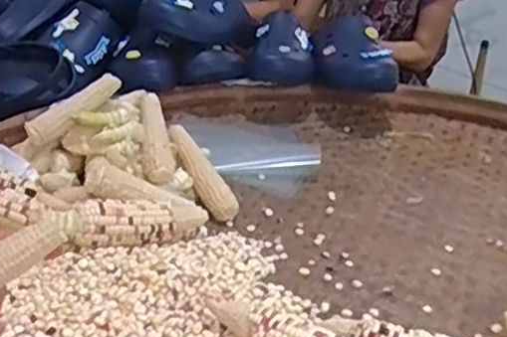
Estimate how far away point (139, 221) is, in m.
0.743
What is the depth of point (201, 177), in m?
0.876
